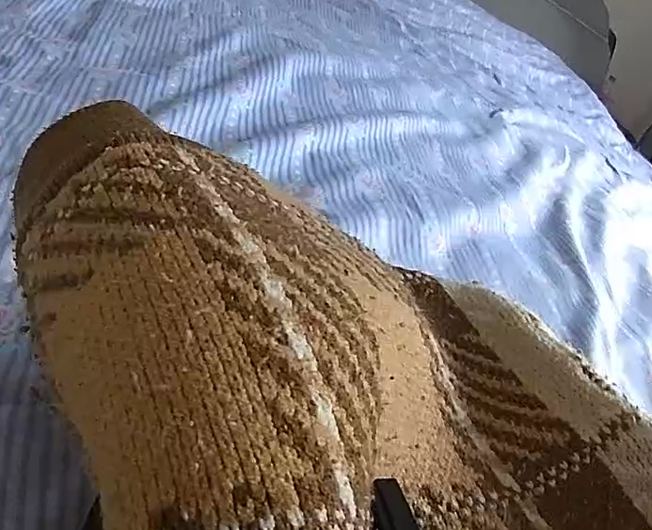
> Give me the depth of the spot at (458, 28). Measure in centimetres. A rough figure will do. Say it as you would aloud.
One hundred twenty-six centimetres.
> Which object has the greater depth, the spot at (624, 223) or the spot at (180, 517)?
The spot at (624, 223).
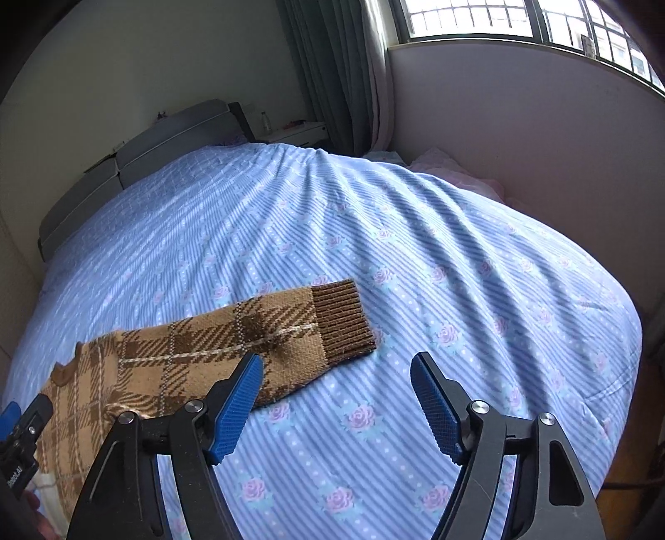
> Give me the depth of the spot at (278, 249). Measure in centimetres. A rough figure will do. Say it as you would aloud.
Thirty-three centimetres.
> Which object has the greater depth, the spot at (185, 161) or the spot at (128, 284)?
The spot at (185, 161).
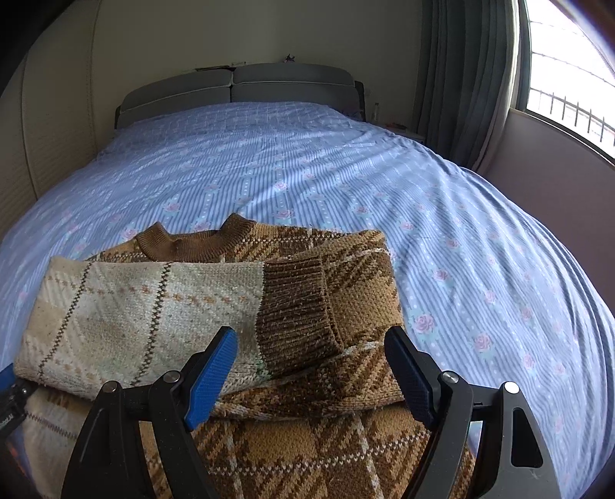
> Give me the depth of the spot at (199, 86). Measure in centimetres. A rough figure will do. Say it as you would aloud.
One hundred fifteen centimetres.
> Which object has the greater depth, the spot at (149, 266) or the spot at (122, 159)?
The spot at (122, 159).
